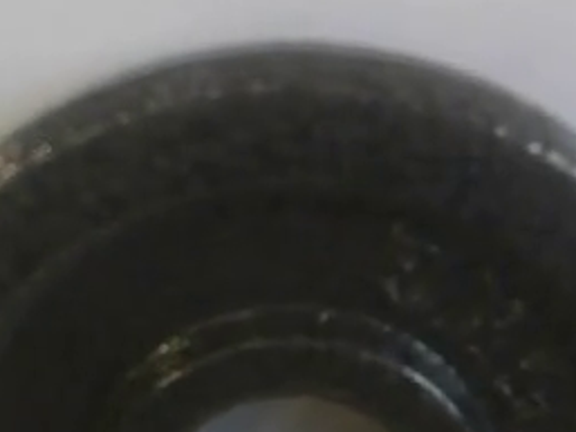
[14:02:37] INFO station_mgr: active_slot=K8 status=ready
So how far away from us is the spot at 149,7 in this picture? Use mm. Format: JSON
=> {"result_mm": 107}
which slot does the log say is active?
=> Slot K8
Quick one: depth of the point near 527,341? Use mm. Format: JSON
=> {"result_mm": 98}
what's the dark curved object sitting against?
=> A plain pale background
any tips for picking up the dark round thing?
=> Grip the outer edge gently
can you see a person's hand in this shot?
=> No, there's no hand in view.
